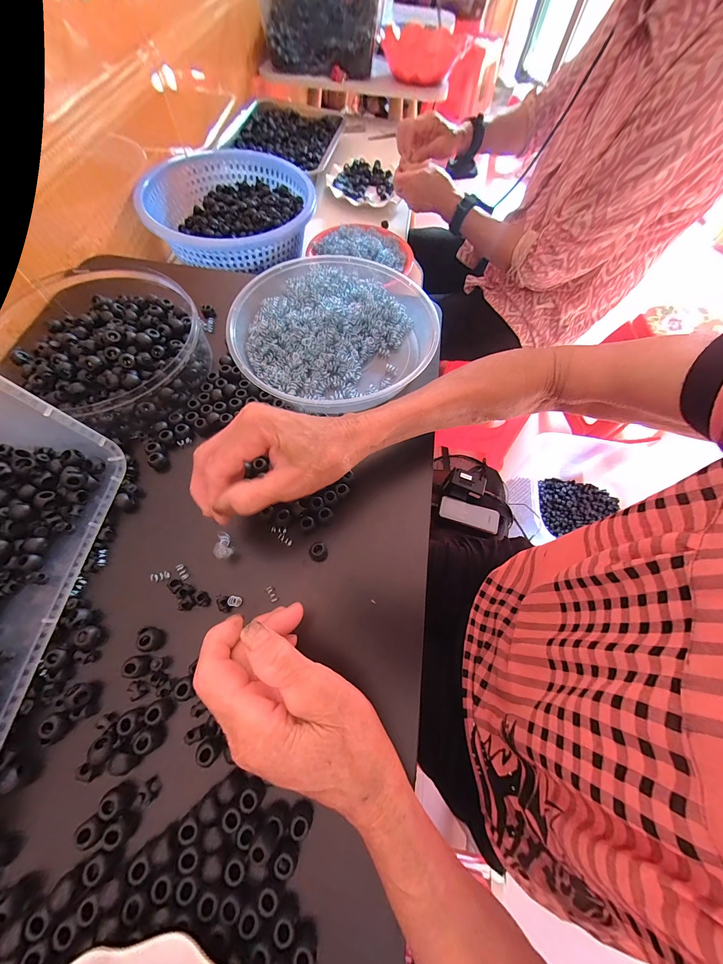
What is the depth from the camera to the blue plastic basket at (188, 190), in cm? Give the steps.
Opposite edges: (133, 204), (316, 204)
True size across the line of sight ≈ 31.2 cm
Size in pixels = 316 - 133 = 183 px
Focal length ≈ 320 px
Depth = focal length · true size / size in pixels = 320 · 31.2 / 183 = 54.6 cm
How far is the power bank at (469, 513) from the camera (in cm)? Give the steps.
Opposite edges: (439, 507), (499, 524)
True size across the line of sight ≈ 13.6 cm
Size in pixels = √((499 - 439)² + (524 - 507)²) = 62 px
Depth = focal length · true size / size in pixels = 320 · 13.6 / 62 = 70.2 cm
